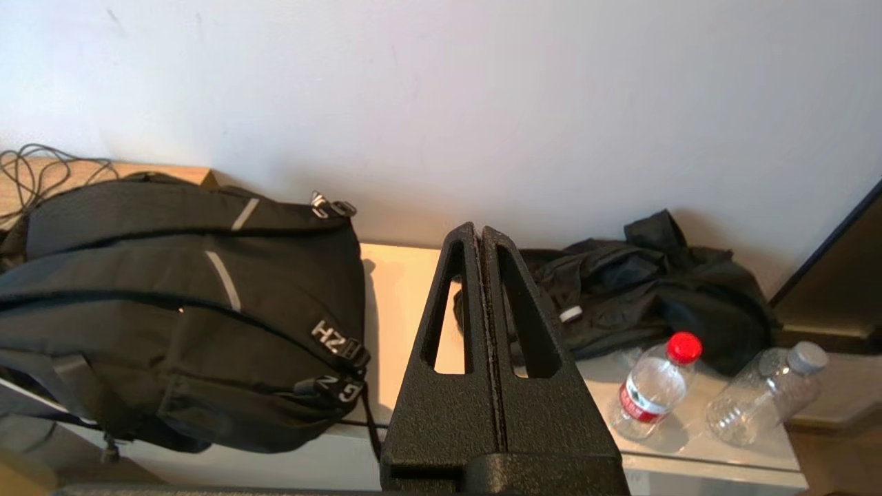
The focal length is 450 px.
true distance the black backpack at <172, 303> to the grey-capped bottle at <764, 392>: 689 mm
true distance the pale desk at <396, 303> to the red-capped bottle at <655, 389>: 411 mm
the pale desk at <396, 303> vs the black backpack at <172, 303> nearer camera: The black backpack
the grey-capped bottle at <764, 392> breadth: 81 mm
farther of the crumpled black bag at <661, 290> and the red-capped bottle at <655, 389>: The crumpled black bag
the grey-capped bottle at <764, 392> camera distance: 540 mm
